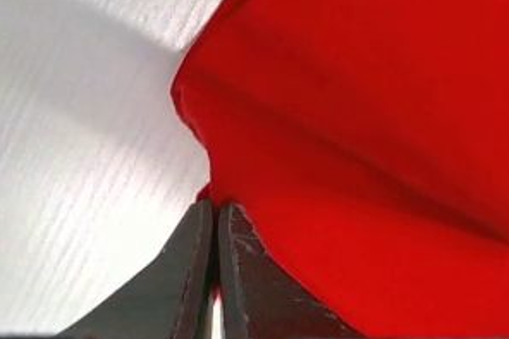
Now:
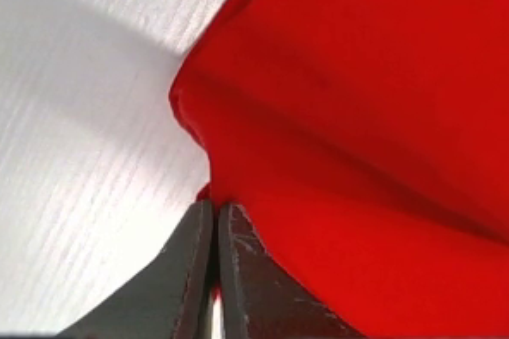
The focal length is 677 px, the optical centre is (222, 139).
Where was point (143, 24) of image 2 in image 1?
[142, 22]
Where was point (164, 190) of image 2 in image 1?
[163, 186]
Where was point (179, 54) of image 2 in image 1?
[178, 51]
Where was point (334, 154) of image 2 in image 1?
[331, 151]
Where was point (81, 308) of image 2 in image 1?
[81, 307]
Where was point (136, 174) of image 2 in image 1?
[135, 171]
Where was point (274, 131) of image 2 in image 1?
[272, 128]
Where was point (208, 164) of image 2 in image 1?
[208, 163]
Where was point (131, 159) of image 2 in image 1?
[130, 155]
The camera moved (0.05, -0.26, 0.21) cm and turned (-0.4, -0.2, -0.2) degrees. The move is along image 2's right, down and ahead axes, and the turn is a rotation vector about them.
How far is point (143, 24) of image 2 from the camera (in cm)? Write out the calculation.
Match in image 1: (142, 22)
Lens distortion: small
Corrected for the turn = (142, 22) rotated by (0.4, 0.2, 0.2) degrees = (145, 17)
Disparity in y = 17 − 24 = -7 px, too small to triangulate
Estimated depth ≈ 23.1 cm
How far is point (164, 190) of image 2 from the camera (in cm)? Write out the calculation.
Match in image 1: (163, 186)
Lens distortion: small
Corrected for the turn = (163, 186) rotated by (0.4, 0.2, 0.2) degrees = (165, 181)
Disparity in y = 181 − 190 = -9 px, too small to triangulate
Estimated depth ≈ 25.2 cm
